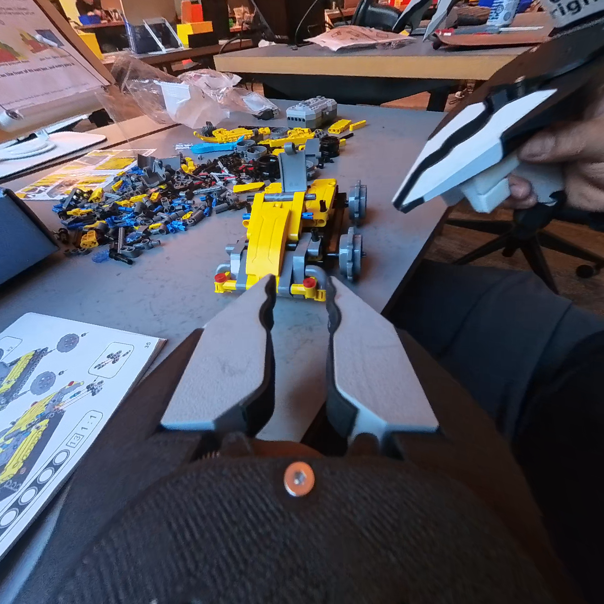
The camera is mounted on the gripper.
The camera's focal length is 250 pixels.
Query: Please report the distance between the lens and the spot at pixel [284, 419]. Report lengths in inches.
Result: 5.3 inches
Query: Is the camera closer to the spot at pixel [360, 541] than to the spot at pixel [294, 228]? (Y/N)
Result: Y
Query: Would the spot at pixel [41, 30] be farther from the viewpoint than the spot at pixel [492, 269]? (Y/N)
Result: Y
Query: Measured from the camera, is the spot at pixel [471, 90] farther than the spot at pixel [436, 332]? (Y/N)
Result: Y
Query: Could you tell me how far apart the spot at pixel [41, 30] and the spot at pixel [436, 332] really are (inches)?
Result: 30.5 inches
